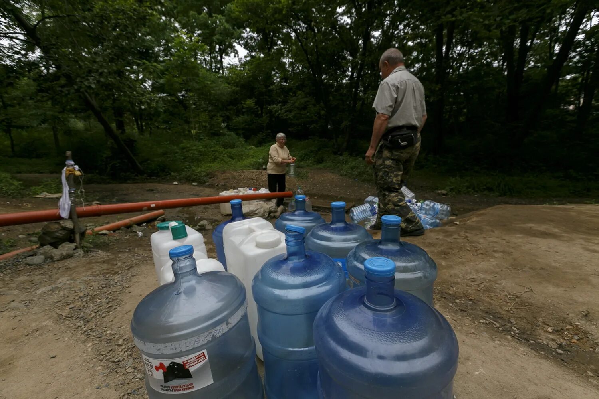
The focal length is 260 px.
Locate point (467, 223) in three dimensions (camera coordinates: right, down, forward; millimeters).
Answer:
(2553, 361, 4004)

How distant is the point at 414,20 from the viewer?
9.95 meters

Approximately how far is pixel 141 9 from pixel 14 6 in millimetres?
3155

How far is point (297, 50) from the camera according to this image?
542 inches

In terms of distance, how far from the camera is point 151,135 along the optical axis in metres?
16.6

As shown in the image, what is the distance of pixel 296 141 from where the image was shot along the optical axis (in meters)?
18.5

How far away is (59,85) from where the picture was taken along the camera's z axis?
23.8 feet

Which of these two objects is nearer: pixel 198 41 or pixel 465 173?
pixel 465 173

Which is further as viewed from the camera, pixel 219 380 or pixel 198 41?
pixel 198 41

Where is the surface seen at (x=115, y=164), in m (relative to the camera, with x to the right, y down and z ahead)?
(-8.23, -1.58, 11.76)

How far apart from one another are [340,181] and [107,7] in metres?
9.08

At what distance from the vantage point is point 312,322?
1.22 meters

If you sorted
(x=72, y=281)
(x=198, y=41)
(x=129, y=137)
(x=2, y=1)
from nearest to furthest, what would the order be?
(x=72, y=281) < (x=2, y=1) < (x=129, y=137) < (x=198, y=41)

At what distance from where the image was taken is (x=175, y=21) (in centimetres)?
1527

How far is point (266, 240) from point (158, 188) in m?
9.80

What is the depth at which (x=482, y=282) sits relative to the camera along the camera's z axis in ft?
8.25

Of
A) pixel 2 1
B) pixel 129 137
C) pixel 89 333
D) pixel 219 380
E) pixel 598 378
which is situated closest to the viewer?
pixel 219 380

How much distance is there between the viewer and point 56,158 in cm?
1483

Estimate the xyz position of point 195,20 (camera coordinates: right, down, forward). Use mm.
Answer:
(-7617, -13144, 19281)

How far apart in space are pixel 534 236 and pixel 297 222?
3.16 m

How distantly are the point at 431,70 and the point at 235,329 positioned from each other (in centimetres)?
1305

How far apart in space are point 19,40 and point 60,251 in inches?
314

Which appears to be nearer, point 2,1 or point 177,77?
point 2,1
